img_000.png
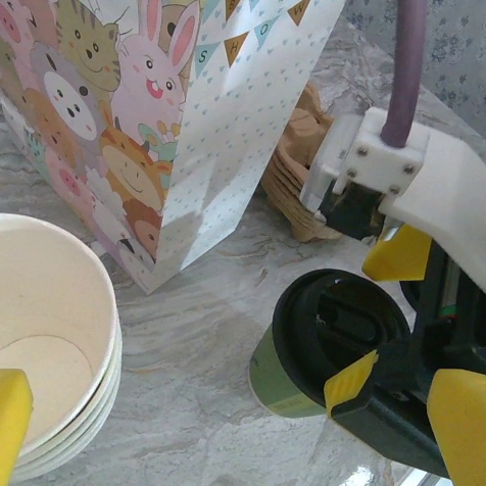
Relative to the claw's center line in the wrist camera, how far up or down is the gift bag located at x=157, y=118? 42 millimetres up.
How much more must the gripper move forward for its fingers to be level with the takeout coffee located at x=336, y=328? 115 millimetres.
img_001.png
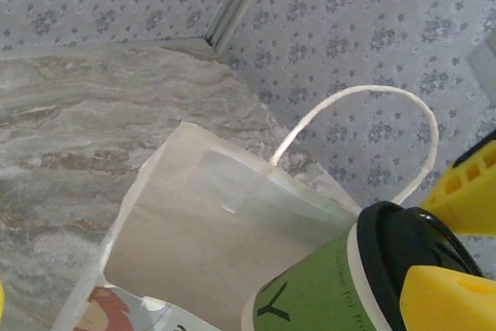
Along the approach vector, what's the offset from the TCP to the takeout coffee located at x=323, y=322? 66 millimetres.
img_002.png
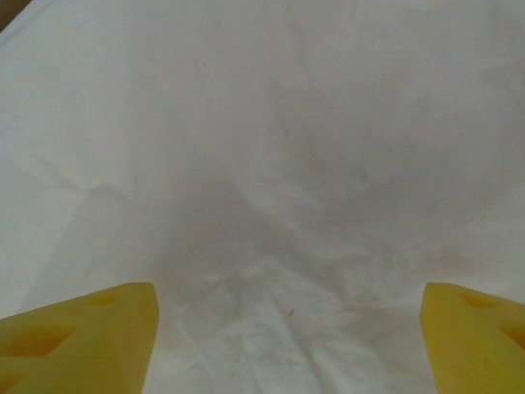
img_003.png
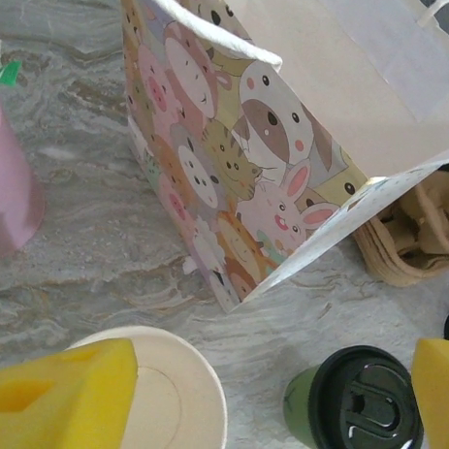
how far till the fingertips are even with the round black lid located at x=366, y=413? 103 millimetres.
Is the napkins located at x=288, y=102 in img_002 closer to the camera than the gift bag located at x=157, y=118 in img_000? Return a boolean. True
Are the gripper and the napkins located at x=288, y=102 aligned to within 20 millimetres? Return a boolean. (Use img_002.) False
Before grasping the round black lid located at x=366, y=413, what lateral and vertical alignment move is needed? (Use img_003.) 63 millimetres right, then 156 millimetres down.
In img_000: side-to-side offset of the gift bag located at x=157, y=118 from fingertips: 35 millimetres left.
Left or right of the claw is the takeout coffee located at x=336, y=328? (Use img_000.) Right.
